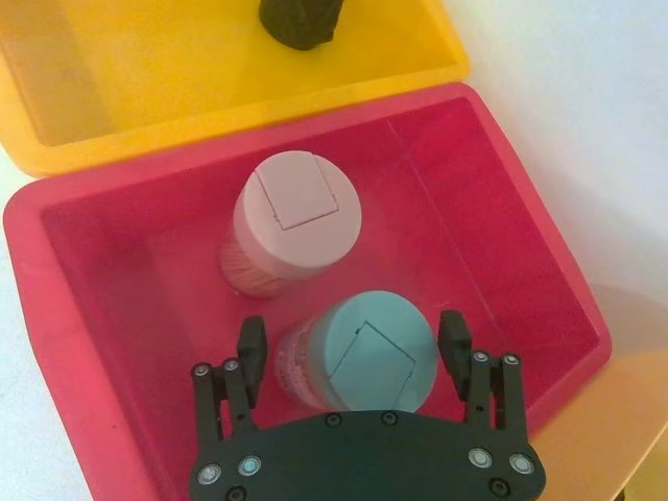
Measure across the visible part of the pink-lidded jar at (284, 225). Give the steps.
Actual size: about 4.6 cm
Endpoints: (237, 202), (343, 255)
Size in pixels = sqrt((343 - 237)^2 + (255 - 202)^2) = 119 px
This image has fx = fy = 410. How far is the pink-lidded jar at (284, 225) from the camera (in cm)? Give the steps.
Distance = focal length * actual size / size in pixels = 410 * 4.6 / 119 = 15.8 cm
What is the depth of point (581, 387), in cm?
21.1
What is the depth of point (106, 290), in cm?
19.9
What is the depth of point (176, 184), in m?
0.171
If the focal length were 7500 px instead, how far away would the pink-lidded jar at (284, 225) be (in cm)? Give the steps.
Distance = focal length * actual size / size in pixels = 7500 * 4.6 / 119 = 289.9 cm
